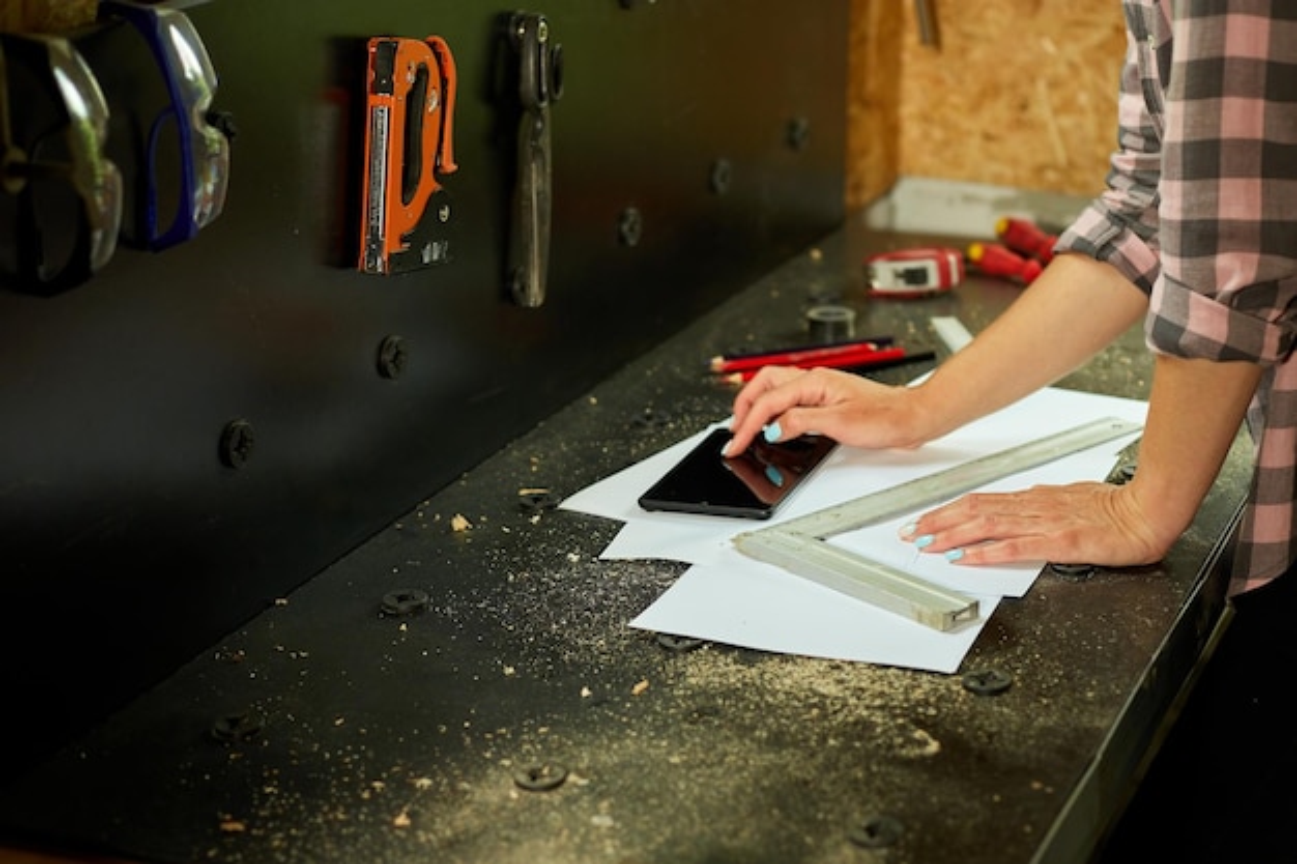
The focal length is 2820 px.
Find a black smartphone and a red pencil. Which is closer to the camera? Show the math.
Black smartphone: pixel (736, 477), depth: about 200.6 cm
Red pencil: pixel (831, 363), depth: about 226.6 cm
Depths: 200.6 < 226.6
Answer: black smartphone
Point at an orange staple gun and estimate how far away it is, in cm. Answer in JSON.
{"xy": [407, 154], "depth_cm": 187.5}
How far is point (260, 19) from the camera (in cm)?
174.2
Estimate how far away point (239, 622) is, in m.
1.809
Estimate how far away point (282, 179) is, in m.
1.795
